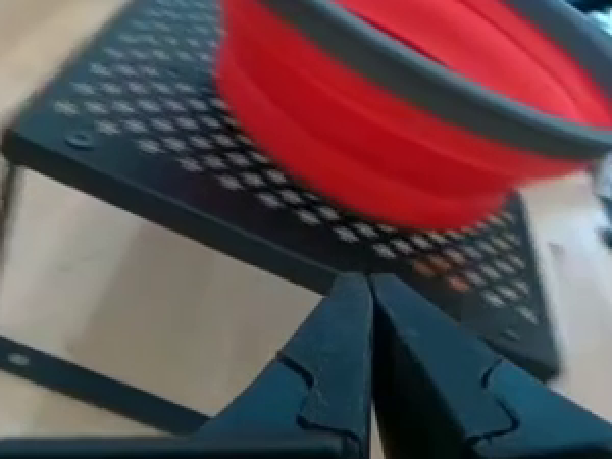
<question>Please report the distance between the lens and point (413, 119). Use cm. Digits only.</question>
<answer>19.5</answer>
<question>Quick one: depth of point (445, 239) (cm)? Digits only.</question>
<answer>27.3</answer>
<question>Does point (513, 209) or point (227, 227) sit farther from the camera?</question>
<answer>point (513, 209)</answer>
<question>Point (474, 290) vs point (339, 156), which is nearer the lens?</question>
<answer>point (339, 156)</answer>
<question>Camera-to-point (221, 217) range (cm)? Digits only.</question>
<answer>22.6</answer>
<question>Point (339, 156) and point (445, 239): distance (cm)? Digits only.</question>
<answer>7.3</answer>
